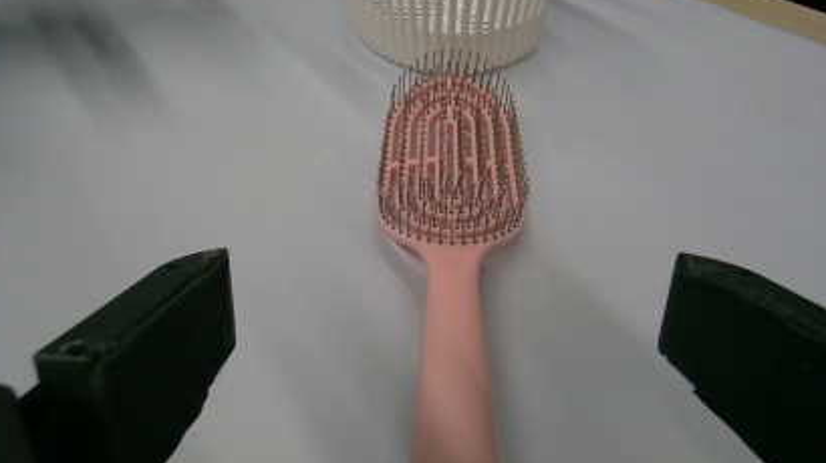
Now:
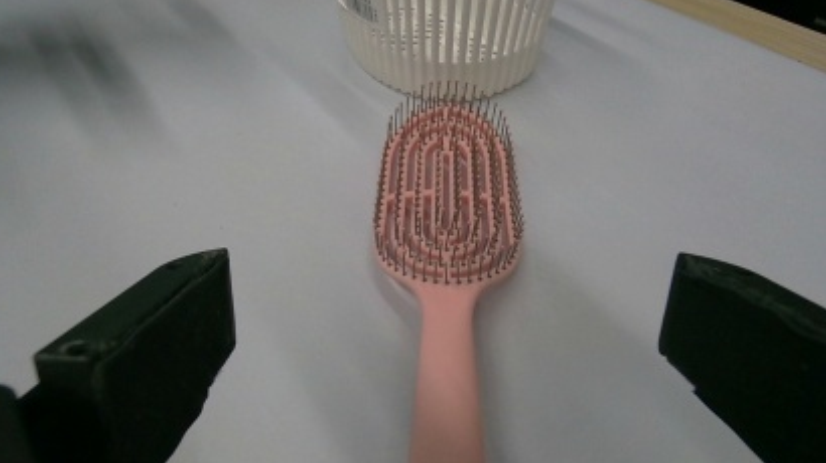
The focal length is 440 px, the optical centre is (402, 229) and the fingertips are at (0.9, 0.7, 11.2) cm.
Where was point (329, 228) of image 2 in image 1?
[332, 196]
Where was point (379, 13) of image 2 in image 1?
out of view
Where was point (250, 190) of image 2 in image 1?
[252, 162]
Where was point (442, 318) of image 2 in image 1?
[448, 280]
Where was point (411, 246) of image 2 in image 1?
[416, 210]
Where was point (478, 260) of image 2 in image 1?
[483, 223]
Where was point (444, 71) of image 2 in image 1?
[446, 41]
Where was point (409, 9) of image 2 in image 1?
out of view
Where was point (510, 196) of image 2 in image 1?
[514, 163]
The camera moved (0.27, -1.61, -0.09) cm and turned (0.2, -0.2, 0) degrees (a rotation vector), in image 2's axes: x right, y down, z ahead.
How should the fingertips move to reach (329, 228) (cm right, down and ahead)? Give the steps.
Same point in image 1: (332, 196)
Lens distortion: small
Corrected for the turn = (332, 196) rotated by (-0.2, 0.2, 0) degrees = (334, 198)
Parallax in y = 198 - 228 = -30 px
Pixels from centre = 198 - 229 = -31 px
Depth = (focal length * move down - pixels from centre * move ahead) / parallax = (440 * (-1.61) - (-31) * (-0.09)) / (-30) = (-708.4 - 2.79) / (-30) = -711.19 / (-30) = 23.7 cm
Right of the camera = (x - centre x) * depth / focal length = (329 - 402) * 23.7 / 440 = -3.9 cm
Down from the camera = (y - centre y) * depth / focal length = (228 - 229) * 23.7 / 440 = -0.1 cm
From the fingertips = (right, down, depth) - fingertips = (-3.9, -0.1, 23.7) - (0.9, 0.7, 11.2) = (-4.8, -0.8, 12.5) cm
Between the fingers? no
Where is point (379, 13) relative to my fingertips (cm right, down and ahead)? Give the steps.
Same point in image 1: out of view, so can't triangulate
Depth ≈ 24.9 cm
Right of the camera = (x - centre x) * depth / focal length = (379 - 402) * 24.9 / 440 = -1.3 cm
Down from the camera = (y - centre y) * depth / focal length = (13 - 229) * 24.9 / 440 = -12.2 cm
From the fingertips = (right, down, depth) - fingertips = (-1.3, -12.2, 24.9) - (0.9, 0.7, 11.2) = (-2.2, -12.9, 13.7) cm
Between the fingers? no
